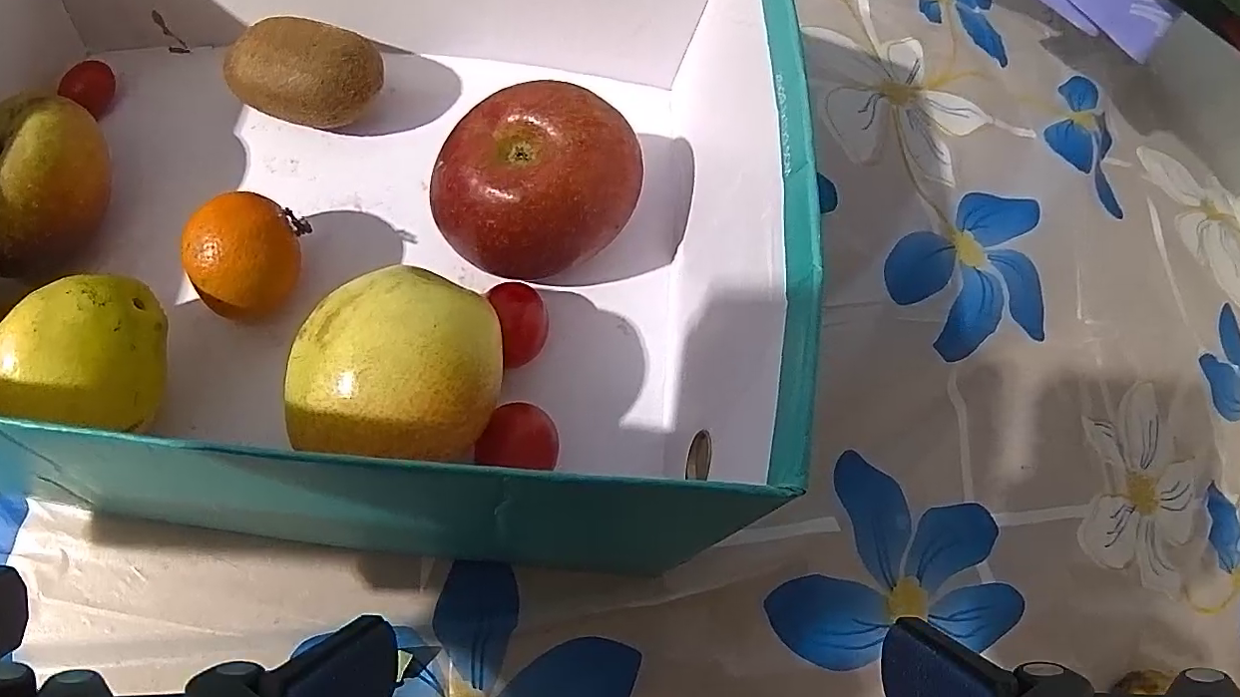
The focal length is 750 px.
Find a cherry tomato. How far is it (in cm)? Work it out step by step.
Position in the image: (531, 329)
Opposite edges: (511, 281), (531, 360)
Span in pixels = sqrt((531 - 511)^2 + (360 - 281)^2) = 81 px
Physical span: about 2.5 cm
Depth = focal length * physical span / span in pixels = 750 * 2.5 / 81 = 23.1 cm
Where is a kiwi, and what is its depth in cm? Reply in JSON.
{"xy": [292, 68], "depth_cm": 21.6}
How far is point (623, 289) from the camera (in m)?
0.25
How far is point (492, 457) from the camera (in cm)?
20.3
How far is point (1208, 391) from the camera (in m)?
0.32
